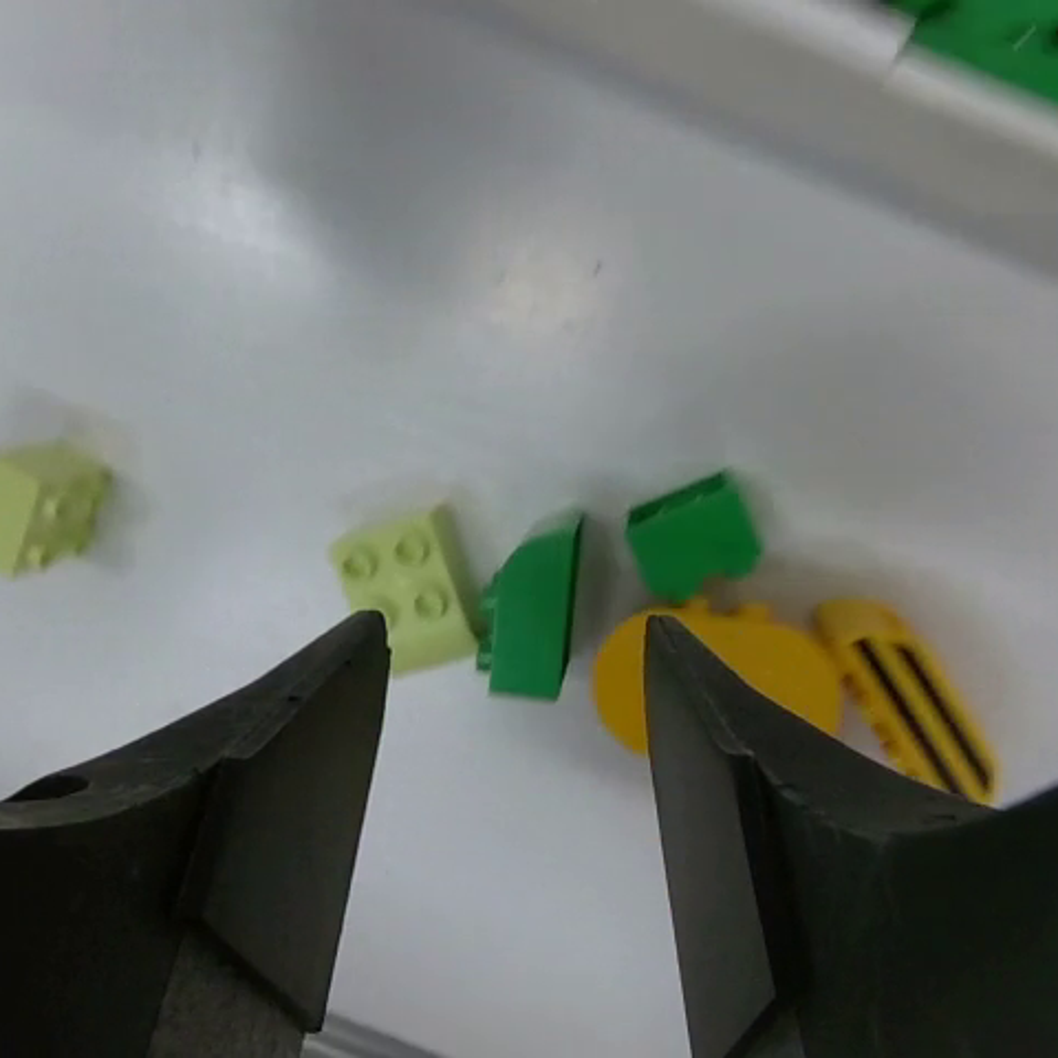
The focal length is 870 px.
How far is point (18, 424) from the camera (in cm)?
26.9
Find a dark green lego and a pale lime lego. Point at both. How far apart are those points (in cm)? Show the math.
Dark green lego: pixel (530, 600), depth ~ 22.9 cm
Pale lime lego: pixel (34, 501), depth ~ 24.0 cm
Offset across the image ~ 14.1 cm
Depth offset = 24.0 - 22.9 = 1.1 cm
Distance = sqrt(offset across the image**2 + depth offset**2) = sqrt(14.1**2 + 1.1**2) = 14.1 cm
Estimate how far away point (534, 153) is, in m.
0.234
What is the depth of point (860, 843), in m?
0.047
